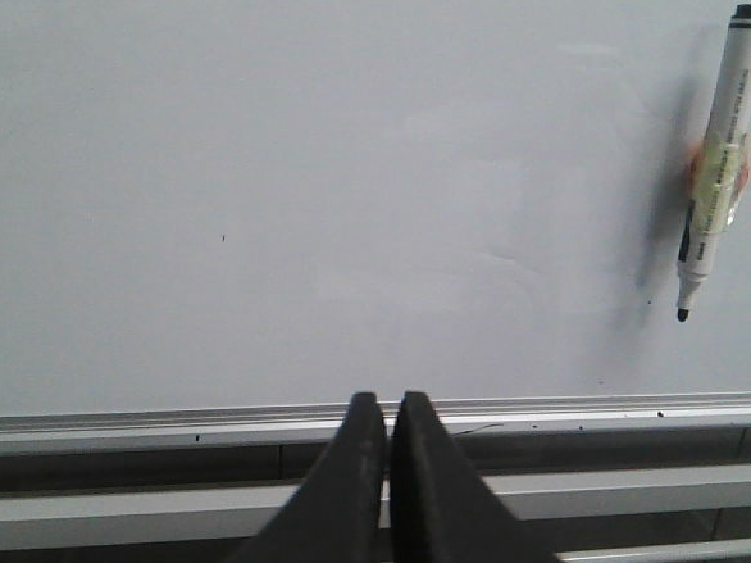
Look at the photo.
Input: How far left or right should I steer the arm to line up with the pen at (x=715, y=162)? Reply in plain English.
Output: The arm's lateral step to align the jaws with the pen at (x=715, y=162) is 13.7 cm to the right.
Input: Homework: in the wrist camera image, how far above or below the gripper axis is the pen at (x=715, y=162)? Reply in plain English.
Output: Aligning the fingers with the pen at (x=715, y=162), as seen in the wrist camera, takes a vertical move of 1.6 cm up.
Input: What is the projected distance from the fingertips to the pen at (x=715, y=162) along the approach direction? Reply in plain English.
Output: Along the gripper's pointing direction, the pen at (x=715, y=162) lies ahead of the fingertips by 16.2 cm.
